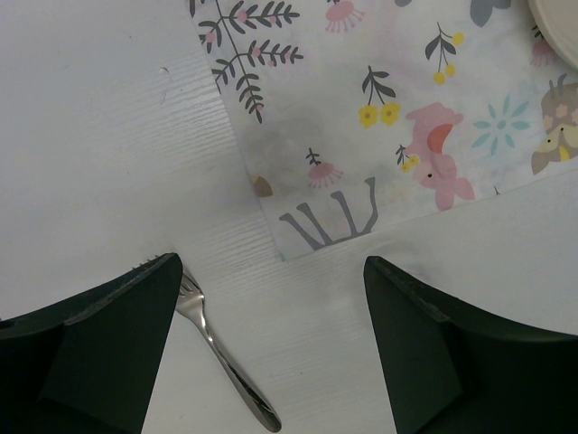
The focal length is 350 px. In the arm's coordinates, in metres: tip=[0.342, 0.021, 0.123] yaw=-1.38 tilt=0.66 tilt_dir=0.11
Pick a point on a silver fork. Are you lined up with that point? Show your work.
Silver fork: at (191, 297)
Where the gripper would land if lowered straight down: (269, 213)
Offset right in the picture ≈ -0.059 m
Offset up in the picture ≈ -0.066 m
Picture right, in the arm's axes = (cos(yaw), sin(yaw)) = (cos(-1.38), sin(-1.38)) = (0.190, -0.982)
Picture up, in the arm's axes = (-sin(yaw), cos(yaw)) = (0.982, 0.190)
Move = offset right * picture right + offset up * picture up = -0.059 * (0.190, -0.982) + (-0.066) * (0.982, 0.190) = (-0.076, 0.045) m
Goal = tip + move = (0.342, 0.021) + (-0.076, 0.045) = (0.266, 0.066) m
Length of the move = sqrt((-0.076)^2 + 0.045^2) = 0.088 m
Lined up (within 0.02 m)? 0.088 >= 0.02, so no
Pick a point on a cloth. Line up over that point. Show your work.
Cloth: at (380, 113)
Where the gripper would land if lowered straight down: (269, 213)
Offset right in the picture ≈ 0.074 m
Offset up in the picture ≈ 0.068 m
Picture right, in the arm's axes = (cos(yaw), sin(yaw)) = (cos(-1.38), sin(-1.38)) = (0.190, -0.982)
Picture up, in the arm's axes = (-sin(yaw), cos(yaw)) = (0.982, 0.190)
Move = offset right * picture right + offset up * picture up = 0.074 * (0.190, -0.982) + 0.068 * (0.982, 0.190) = (0.081, -0.060) m
Goal = tip + move = (0.342, 0.021) + (0.081, -0.060) = (0.423, -0.039) m
Length of the move = sqrt(0.081^2 + (-0.060)^2) = 0.101 m
Lined up before moving (within 0.02 m)? 0.101 >= 0.02, so no
